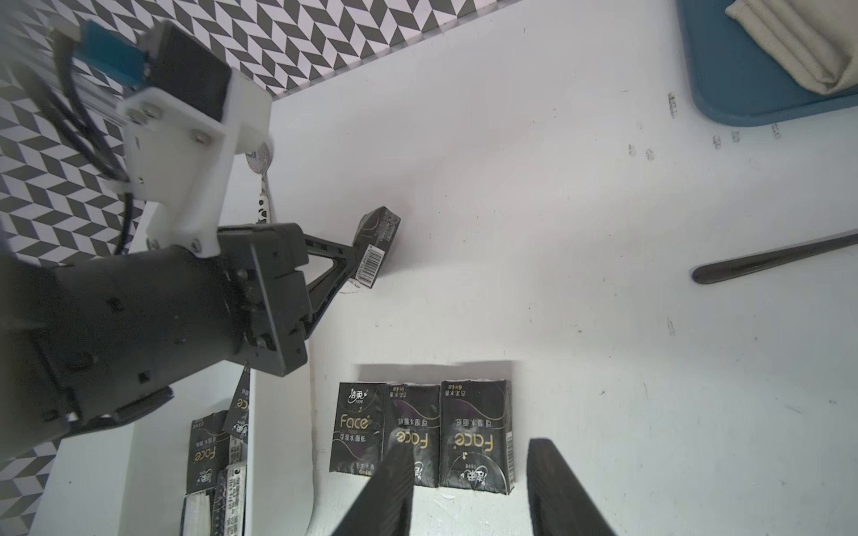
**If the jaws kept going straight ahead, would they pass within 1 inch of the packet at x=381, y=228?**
no

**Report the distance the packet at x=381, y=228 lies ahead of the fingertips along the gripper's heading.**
Something like 177 millimetres.

